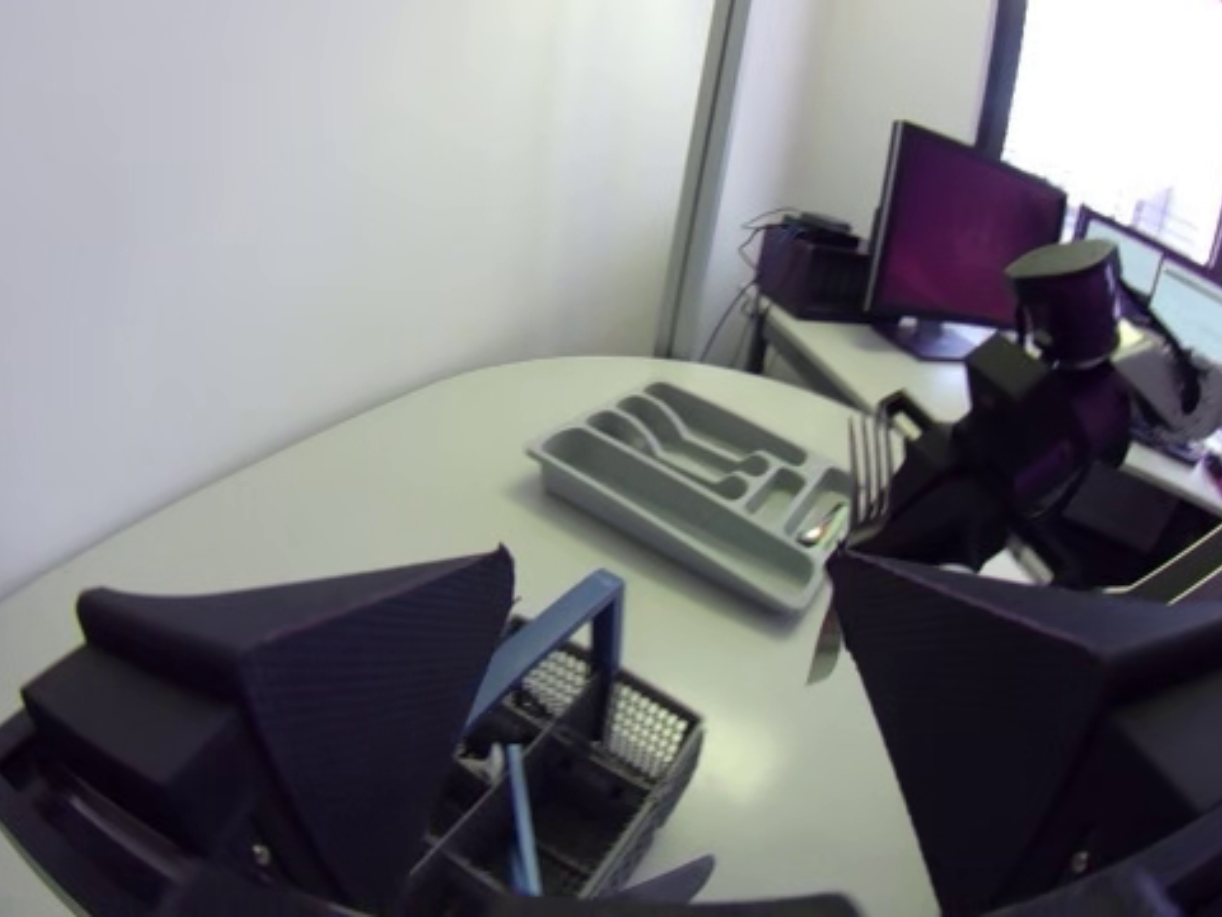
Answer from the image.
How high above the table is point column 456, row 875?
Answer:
0.101 metres
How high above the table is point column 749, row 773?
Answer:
0.000 metres
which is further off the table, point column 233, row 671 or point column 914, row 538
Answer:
point column 233, row 671
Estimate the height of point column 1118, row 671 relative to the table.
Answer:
0.393 metres
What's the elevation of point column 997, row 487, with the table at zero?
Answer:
0.299 metres
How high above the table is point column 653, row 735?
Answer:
0.078 metres
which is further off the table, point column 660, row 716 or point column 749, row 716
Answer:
point column 660, row 716
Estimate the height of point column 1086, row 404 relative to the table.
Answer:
0.345 metres
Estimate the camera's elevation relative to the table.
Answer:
0.425 metres
